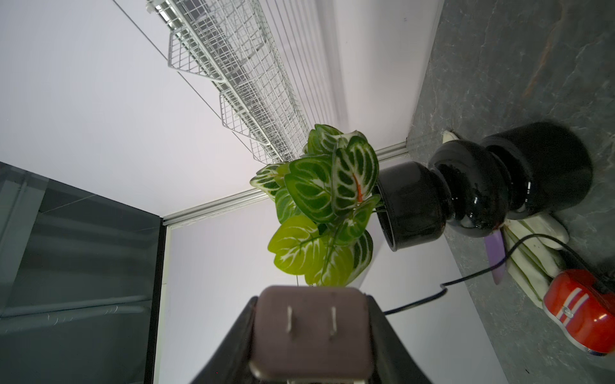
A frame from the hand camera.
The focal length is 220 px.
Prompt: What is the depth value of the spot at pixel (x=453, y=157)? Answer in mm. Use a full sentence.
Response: Relative to the camera, the spot at pixel (x=453, y=157) sits at a depth of 229 mm.

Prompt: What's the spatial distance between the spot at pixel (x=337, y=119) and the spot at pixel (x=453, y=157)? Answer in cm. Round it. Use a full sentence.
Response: The distance separating the spot at pixel (x=337, y=119) and the spot at pixel (x=453, y=157) is roughly 37 cm.

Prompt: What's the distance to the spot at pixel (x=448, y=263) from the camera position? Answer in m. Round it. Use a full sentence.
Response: The camera is separated from the spot at pixel (x=448, y=263) by 0.57 m.

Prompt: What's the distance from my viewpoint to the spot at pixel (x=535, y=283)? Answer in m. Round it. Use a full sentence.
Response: The spot at pixel (x=535, y=283) sits 0.28 m from the camera.

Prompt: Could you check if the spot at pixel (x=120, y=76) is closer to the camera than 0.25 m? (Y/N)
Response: N

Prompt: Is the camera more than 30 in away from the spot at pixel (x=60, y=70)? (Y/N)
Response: N

